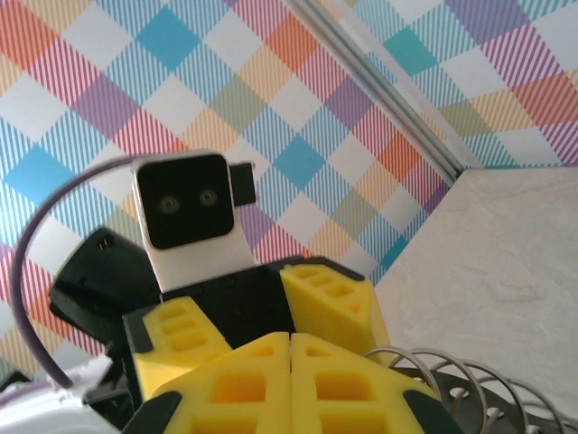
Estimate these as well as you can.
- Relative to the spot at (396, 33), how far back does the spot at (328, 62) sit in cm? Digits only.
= 12.1
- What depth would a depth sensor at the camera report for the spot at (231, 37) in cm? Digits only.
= 70.3
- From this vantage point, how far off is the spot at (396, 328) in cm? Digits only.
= 64.4
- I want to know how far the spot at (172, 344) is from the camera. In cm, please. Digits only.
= 11.1
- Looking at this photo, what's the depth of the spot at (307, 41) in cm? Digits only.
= 74.4
